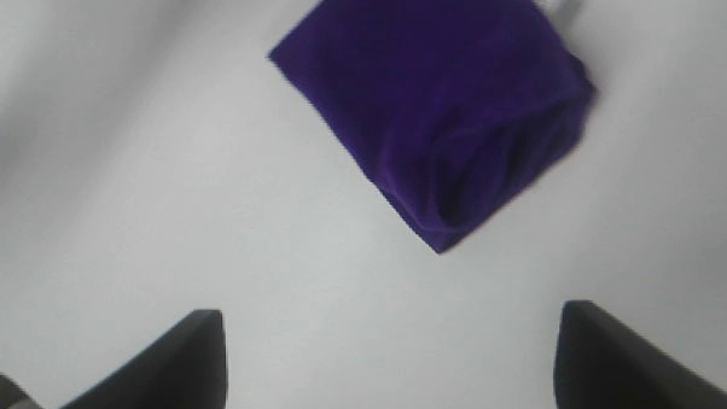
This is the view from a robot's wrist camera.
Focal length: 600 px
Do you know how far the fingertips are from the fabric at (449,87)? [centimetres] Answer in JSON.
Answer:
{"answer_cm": 24.0}
